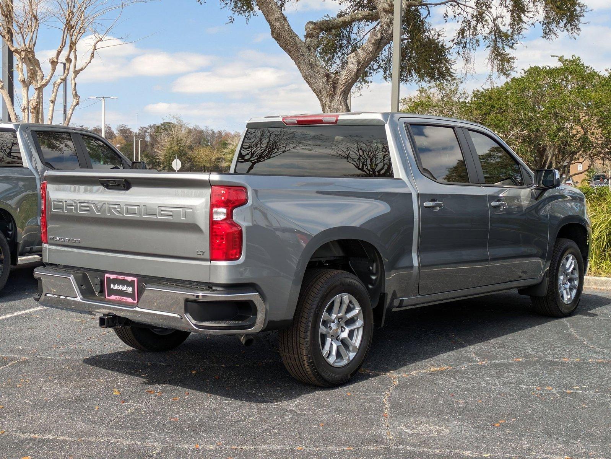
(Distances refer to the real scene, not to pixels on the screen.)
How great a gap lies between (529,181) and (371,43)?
403 inches

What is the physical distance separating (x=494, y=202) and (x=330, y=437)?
3.12 meters

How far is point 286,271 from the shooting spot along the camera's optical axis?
4461mm

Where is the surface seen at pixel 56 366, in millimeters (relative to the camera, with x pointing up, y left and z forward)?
(-1040, 1899, 5379)

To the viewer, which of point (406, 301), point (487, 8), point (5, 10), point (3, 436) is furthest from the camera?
point (487, 8)

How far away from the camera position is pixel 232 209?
164 inches

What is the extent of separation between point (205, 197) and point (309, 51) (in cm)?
1290

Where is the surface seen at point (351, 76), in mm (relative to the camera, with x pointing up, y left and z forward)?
(3499, -1064, 16188)

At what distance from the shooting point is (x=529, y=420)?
427cm

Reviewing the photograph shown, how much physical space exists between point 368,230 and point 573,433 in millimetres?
1869

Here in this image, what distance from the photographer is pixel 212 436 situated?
3951 mm

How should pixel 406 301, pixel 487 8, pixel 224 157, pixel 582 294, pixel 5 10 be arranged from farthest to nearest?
pixel 224 157 > pixel 487 8 > pixel 5 10 > pixel 582 294 > pixel 406 301

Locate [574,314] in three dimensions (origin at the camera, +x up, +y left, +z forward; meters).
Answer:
(-0.93, -2.94, 7.72)

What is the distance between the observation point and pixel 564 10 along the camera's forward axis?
735 inches

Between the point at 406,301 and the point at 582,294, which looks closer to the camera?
the point at 406,301

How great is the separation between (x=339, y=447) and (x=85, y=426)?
1.48 metres

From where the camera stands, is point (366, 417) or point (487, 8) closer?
point (366, 417)

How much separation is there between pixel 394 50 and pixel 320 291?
9030 mm

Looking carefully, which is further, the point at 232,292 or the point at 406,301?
the point at 406,301

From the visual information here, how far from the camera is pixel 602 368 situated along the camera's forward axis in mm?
5477

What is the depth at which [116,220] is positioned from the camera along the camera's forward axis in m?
4.59

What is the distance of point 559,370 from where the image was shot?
17.7 feet

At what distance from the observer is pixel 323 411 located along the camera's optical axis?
14.4ft
